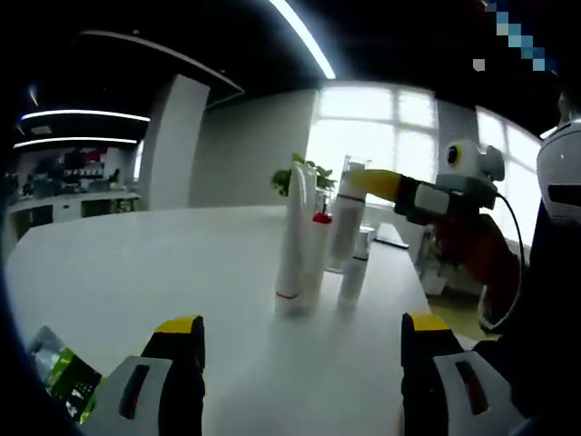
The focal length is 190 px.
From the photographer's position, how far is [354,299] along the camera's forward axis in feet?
0.863

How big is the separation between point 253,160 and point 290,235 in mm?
3003

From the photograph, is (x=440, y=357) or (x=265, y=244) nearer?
(x=440, y=357)

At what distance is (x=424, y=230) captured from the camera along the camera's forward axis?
6.574ft

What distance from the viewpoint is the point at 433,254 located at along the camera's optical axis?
6.016 feet

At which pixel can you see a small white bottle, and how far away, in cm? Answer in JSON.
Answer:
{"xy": [354, 272], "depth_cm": 25.1}

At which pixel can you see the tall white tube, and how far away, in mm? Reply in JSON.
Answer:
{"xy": [292, 238], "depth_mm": 209}

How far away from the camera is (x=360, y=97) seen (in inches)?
83.75

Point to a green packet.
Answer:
[58,377]

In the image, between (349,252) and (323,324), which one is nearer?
(349,252)

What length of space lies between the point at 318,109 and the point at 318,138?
483mm

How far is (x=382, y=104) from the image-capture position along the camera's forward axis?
6.646ft

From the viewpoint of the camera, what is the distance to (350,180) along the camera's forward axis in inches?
6.29

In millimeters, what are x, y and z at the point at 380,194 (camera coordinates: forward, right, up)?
(150, 68, 28)

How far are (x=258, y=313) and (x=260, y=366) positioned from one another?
0.088 meters

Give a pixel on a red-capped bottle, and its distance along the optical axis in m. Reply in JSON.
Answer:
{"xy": [315, 255], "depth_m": 0.266}

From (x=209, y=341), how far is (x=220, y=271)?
0.600 ft

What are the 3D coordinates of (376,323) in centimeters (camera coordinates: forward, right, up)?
(23.0, 10.7, -13.2)

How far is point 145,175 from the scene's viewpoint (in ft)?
7.011

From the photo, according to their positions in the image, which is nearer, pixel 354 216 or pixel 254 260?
pixel 354 216

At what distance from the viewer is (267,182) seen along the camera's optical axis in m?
2.832
